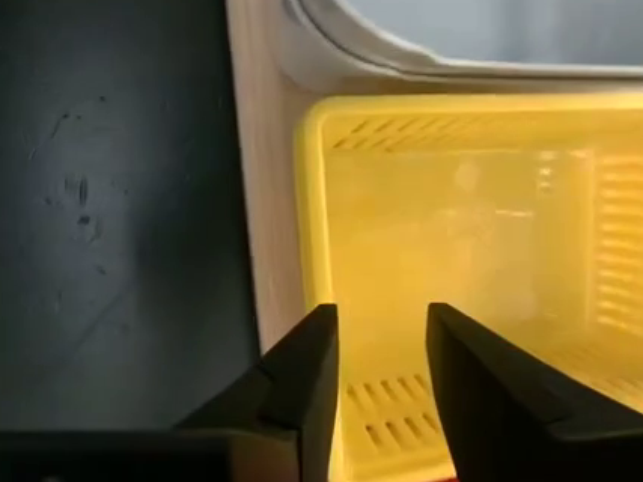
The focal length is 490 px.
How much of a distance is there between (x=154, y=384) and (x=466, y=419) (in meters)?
0.189

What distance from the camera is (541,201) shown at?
232 mm

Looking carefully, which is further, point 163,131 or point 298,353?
point 163,131

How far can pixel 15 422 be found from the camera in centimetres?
22.5

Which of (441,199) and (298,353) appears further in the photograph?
(441,199)

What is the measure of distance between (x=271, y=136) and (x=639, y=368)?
0.612ft

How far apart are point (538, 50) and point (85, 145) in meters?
0.214

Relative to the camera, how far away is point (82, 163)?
221mm

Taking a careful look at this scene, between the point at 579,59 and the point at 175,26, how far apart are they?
193mm

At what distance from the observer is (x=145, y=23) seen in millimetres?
221

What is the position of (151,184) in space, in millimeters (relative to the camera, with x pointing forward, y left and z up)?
(228, 77, 26)

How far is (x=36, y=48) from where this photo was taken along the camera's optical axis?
213 mm

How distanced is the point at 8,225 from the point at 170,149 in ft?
0.247

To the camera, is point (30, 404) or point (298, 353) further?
point (30, 404)

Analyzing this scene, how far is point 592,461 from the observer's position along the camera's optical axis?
5.0 cm

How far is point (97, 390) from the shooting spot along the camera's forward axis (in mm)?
231

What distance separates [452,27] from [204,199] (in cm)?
13.9

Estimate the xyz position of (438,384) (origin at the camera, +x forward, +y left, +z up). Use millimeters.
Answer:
(97, -24, -29)

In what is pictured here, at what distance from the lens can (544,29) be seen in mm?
232

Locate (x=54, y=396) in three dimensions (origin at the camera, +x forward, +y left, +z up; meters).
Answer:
(0.228, 0.121, -0.071)

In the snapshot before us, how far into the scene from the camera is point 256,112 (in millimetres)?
191
